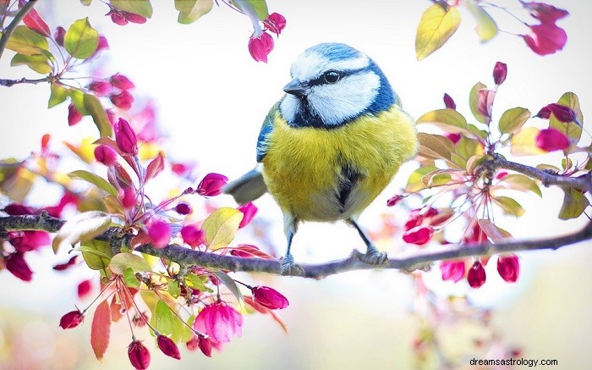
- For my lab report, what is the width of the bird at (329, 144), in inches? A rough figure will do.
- 2in
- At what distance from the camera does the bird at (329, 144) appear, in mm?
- 408mm
